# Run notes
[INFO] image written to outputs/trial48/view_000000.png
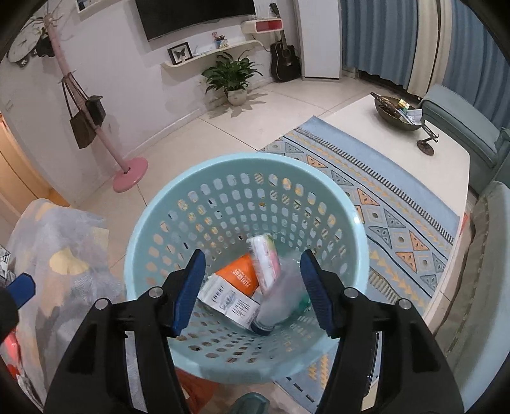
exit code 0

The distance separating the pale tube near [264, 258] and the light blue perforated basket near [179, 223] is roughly 0.153 m.
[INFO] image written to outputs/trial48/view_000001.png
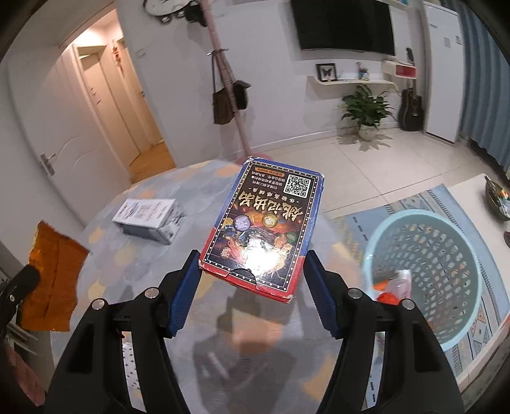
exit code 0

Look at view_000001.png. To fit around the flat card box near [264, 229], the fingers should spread 0.057 m.
